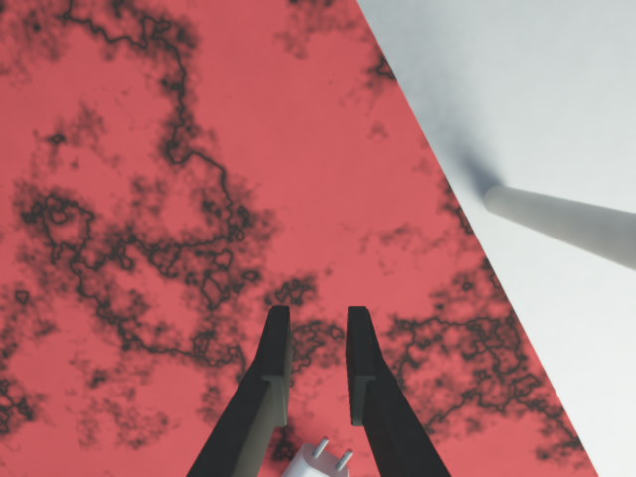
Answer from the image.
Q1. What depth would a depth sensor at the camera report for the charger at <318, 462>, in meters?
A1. Approx. 0.26 m

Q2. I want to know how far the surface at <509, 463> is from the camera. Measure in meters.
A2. Approx. 0.27 m

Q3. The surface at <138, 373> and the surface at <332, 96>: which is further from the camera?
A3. The surface at <138, 373>

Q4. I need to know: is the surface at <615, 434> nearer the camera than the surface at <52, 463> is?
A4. No

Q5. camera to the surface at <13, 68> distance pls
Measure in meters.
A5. Approx. 0.22 m

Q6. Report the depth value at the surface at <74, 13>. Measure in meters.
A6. Approx. 0.22 m

